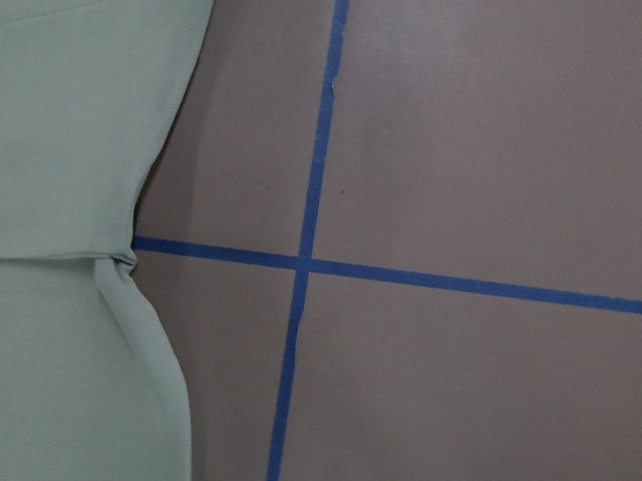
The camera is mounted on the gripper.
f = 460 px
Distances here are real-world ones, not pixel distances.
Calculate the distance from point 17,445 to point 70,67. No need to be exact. 28 centimetres
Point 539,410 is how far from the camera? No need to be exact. 35 centimetres
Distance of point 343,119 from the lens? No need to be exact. 34 centimetres
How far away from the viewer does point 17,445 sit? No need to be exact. 34 centimetres
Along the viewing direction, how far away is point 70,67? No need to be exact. 34 centimetres
